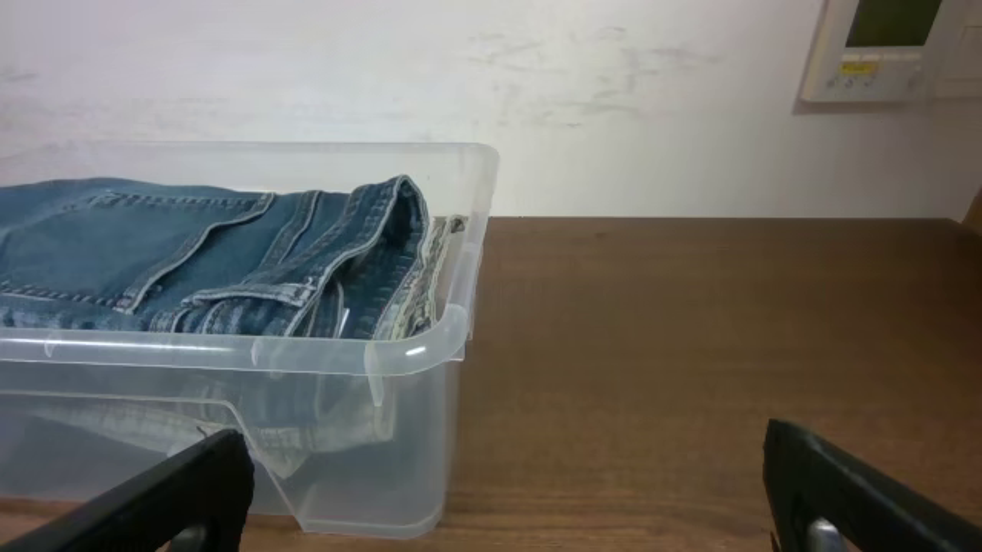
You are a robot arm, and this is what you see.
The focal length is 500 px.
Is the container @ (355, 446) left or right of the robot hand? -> left
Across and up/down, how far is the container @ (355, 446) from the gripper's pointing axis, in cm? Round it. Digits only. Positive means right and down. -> (-6, 10)
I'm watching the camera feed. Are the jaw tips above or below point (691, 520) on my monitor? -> above
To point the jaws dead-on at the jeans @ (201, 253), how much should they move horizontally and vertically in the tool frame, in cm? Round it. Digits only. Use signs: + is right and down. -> (-17, 4)
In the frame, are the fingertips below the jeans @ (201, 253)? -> yes
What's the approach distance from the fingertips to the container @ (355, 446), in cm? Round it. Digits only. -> 10
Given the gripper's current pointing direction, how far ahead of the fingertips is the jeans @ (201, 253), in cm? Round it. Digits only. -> 20
